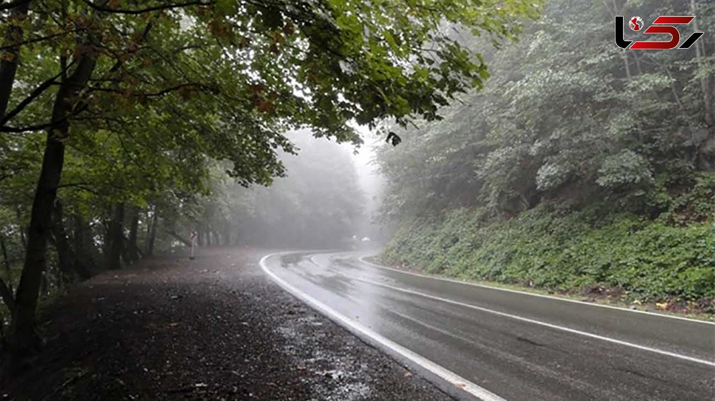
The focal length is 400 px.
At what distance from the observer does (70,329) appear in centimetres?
757

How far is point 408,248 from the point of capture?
23.8 m

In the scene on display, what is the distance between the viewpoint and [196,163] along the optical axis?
851 centimetres

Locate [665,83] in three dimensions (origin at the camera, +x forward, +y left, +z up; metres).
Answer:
(10.92, -8.37, 3.18)

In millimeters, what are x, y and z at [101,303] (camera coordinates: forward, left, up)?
(9188, 5844, -2347)

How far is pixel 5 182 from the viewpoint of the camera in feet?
28.6

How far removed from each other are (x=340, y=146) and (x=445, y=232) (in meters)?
38.1

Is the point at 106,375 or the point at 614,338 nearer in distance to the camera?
the point at 106,375

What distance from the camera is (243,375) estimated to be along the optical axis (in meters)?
4.60

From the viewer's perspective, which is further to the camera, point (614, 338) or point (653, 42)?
point (653, 42)

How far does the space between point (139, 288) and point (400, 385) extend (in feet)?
30.1

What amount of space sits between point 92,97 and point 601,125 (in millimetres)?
12847

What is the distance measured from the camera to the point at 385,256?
2575 centimetres

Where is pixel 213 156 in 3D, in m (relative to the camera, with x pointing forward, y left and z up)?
(8.17, 2.93, 0.89)

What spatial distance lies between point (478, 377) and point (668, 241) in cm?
907

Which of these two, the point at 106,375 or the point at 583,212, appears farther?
the point at 583,212

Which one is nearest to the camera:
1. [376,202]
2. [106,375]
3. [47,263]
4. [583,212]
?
[106,375]

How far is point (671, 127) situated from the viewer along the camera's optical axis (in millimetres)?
12227

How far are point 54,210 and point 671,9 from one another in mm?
19247

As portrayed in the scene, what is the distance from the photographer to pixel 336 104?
14.5ft

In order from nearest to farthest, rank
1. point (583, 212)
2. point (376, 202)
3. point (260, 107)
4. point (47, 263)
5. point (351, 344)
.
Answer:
point (260, 107), point (351, 344), point (583, 212), point (47, 263), point (376, 202)

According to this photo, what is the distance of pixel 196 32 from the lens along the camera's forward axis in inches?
260

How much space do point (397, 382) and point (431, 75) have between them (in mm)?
3386
